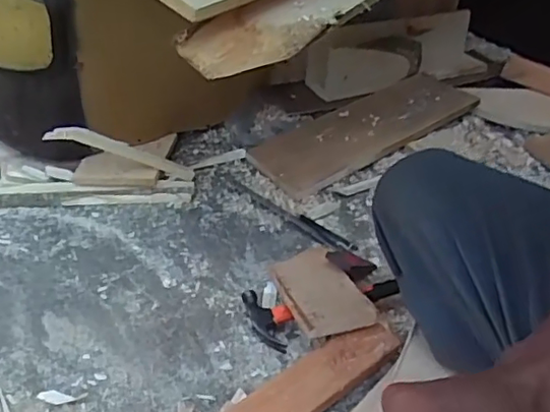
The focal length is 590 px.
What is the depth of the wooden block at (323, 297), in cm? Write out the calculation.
Endpoints: (297, 254), (346, 332)
Actual size ≈ 13.1 cm
Size in pixels = √((346 − 297)² + (332 − 254)²) = 92 px
Depth = focal length × actual size / size in pixels = 590 × 13.1 / 92 = 84.0 cm
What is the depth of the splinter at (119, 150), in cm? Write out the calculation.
Endpoints: (46, 132), (194, 173)
Actual size ≈ 26.9 cm
Size in pixels = √((194 − 46)² + (173 − 132)²) = 154 px
Depth = focal length × actual size / size in pixels = 590 × 26.9 / 154 = 103.1 cm
